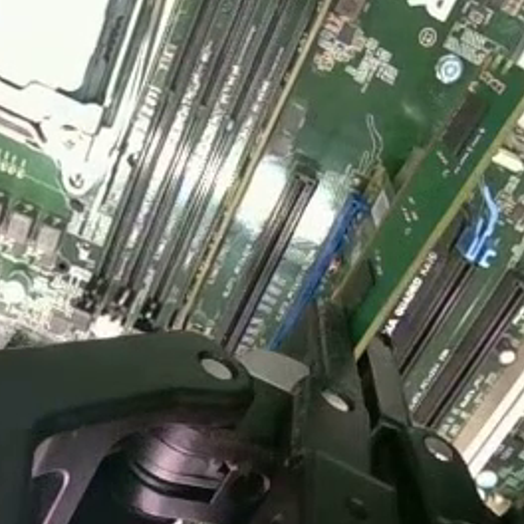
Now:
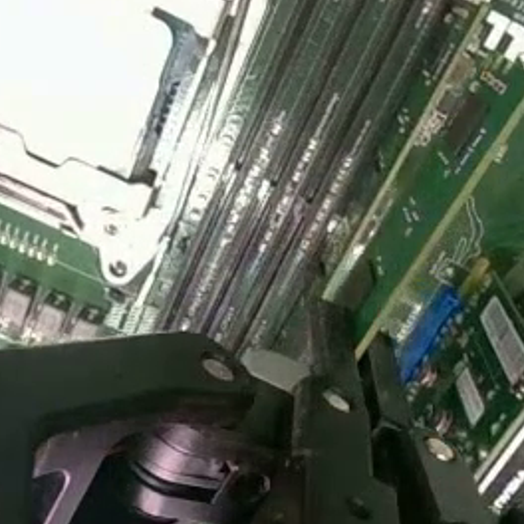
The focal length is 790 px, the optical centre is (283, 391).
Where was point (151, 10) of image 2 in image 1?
out of view
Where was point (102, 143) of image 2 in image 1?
[59, 68]
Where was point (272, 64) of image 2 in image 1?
[198, 0]
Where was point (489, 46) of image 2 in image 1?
out of view
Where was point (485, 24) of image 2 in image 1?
out of view
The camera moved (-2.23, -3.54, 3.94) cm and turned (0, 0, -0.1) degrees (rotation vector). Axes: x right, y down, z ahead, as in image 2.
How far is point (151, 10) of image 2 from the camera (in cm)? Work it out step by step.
In image 1: out of view, so can't triangulate
Estimated depth ≈ 18.3 cm
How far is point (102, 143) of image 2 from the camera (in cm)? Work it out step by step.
In image 1: (59, 68)
Lens distortion: small
With the camera's turn undone = (59, 68) rotated by (0, 0, 0.1) degrees = (60, 68)
Disparity in y = 68 − 143 = -75 px
Pixels from centre = 68 − 391 = -323 px
Depth = (focal length × move down − pixels from centre × move ahead) / disparity = (790 × (-3.54) − (-323) × 3.94) / (-75) = (-2796.6 − (-1272.62)) / (-75) = -1523.98 / (-75) = 20.3 cm
